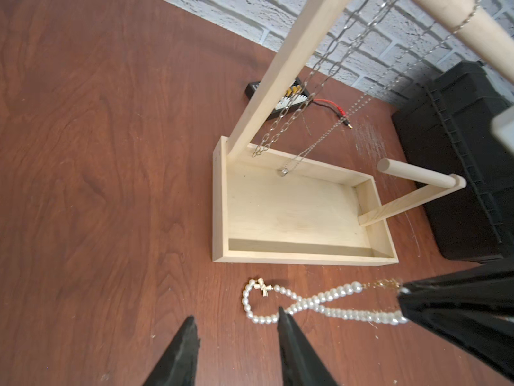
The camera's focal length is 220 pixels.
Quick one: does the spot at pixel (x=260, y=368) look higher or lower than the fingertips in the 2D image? Lower.
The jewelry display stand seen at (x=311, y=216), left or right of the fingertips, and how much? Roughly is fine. Right by 11 cm.
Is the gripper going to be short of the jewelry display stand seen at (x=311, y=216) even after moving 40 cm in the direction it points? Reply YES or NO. NO.
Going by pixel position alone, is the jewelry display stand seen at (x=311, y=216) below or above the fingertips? Above.
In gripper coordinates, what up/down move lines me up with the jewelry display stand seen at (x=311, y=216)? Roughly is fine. Down by 9 cm.
